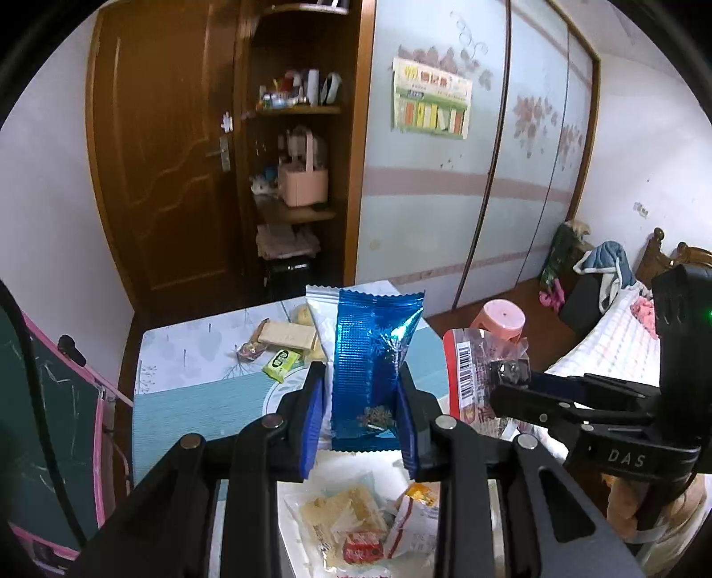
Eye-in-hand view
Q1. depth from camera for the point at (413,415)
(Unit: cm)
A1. 8.4 cm

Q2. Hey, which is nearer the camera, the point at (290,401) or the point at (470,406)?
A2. The point at (290,401)

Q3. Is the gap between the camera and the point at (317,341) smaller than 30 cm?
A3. No

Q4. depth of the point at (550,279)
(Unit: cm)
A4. 197.7 cm

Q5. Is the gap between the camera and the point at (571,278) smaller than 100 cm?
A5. No

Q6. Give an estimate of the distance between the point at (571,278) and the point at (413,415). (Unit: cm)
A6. 237.8 cm

